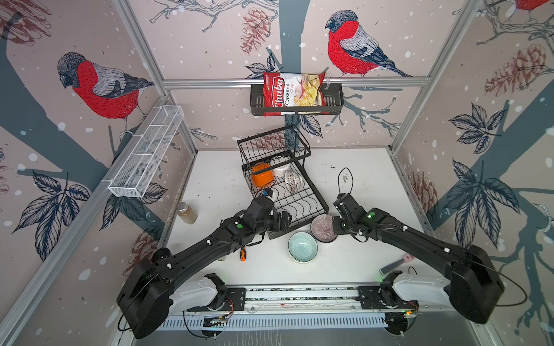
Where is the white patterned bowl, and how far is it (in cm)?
(294, 180), 95.2 cm
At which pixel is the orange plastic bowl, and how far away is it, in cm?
(262, 175), 99.3 cm
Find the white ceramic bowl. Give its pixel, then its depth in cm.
(282, 170), 104.9 cm
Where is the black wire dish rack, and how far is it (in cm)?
(272, 166), 82.5 cm
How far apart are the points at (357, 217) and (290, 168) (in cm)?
51.5
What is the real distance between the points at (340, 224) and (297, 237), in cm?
18.8
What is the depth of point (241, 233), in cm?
56.3
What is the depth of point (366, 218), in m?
0.60
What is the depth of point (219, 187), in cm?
106.6
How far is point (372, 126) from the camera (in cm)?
116.4
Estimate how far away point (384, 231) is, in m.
0.55
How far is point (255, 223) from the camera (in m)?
0.61
